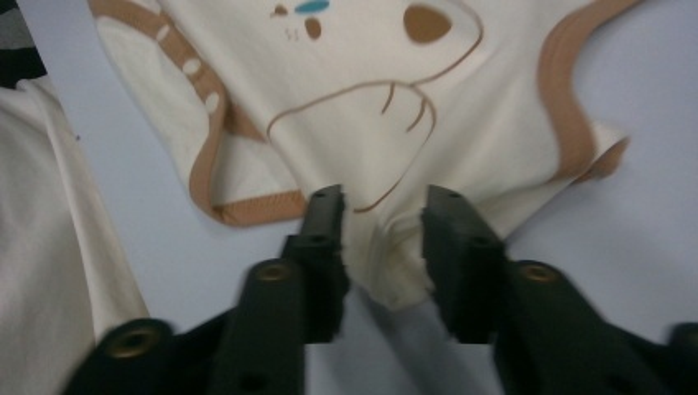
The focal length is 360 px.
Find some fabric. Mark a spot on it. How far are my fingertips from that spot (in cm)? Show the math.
Where the fingertips would meet: at (376, 218), depth ≈ 11.2 cm
Fabric: at (384, 97), depth ≈ 14.5 cm
Ahead = object depth - fingertip depth = 14.5 - 11.2 = 3.3 cm
Right of the fingertips ≈ 0.6 cm
Down from the fingertips ≈ -4.7 cm
Straight-line distance = √(ahead² + right² + down²) = √(3.3² + 0.6² + (-4.7)²) = 5.8 cm
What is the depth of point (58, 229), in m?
0.171
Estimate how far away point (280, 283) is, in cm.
6.6
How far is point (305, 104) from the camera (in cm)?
14.7
